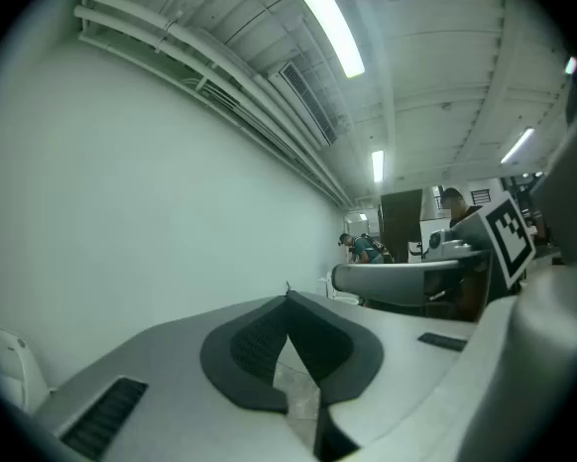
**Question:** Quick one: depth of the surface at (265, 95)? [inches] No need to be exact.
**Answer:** Roughly 40in.

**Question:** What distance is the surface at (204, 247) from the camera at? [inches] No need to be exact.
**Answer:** Roughly 40in.

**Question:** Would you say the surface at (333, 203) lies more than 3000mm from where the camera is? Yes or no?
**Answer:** Yes.

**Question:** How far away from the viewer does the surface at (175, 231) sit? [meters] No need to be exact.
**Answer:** Roughly 0.86m.

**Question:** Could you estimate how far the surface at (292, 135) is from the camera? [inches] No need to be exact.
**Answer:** Roughly 61in.

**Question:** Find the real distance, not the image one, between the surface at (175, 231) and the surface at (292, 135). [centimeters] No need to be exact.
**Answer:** Roughly 155cm.

